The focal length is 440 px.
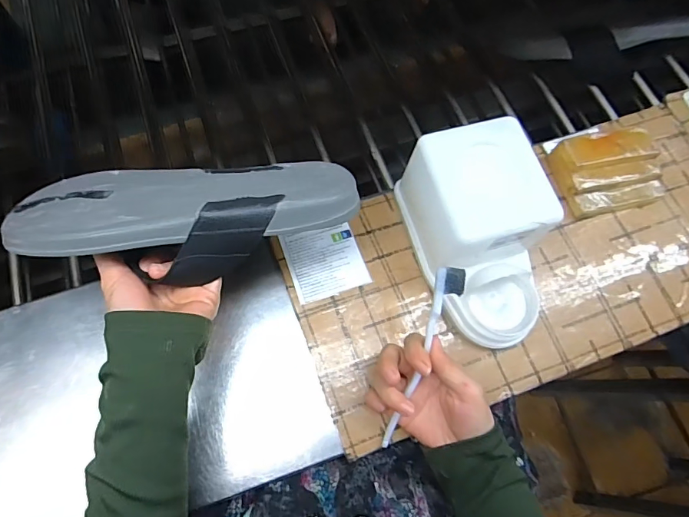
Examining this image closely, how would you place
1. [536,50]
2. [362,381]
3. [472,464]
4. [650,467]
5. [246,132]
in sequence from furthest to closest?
[650,467] → [246,132] → [536,50] → [362,381] → [472,464]

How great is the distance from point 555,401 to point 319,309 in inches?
37.19

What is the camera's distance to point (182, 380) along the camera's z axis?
29.2 centimetres

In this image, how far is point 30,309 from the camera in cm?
41.5

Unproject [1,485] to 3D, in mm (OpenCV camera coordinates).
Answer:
(-304, 200, 367)

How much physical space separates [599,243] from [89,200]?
49.4 cm

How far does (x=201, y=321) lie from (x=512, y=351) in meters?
0.302

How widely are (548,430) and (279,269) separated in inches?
39.91

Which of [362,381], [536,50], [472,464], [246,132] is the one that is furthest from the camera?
[246,132]

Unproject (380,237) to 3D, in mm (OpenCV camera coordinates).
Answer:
(37, -22, 470)

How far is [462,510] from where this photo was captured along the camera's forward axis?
38.5 cm

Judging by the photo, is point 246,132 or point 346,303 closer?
point 346,303

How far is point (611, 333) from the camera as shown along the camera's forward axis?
46.0 cm

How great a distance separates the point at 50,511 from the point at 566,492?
117.3cm

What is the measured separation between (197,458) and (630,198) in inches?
20.20

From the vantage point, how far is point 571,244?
0.487 meters

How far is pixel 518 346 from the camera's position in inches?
17.49

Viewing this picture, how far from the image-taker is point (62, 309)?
0.415m

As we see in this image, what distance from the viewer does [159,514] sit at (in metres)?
0.284

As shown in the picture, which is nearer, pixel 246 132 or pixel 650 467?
pixel 246 132

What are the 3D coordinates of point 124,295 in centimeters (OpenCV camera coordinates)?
(-15.6, 2.6, 29.8)

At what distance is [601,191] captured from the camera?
495 millimetres

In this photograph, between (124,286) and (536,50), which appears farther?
(536,50)
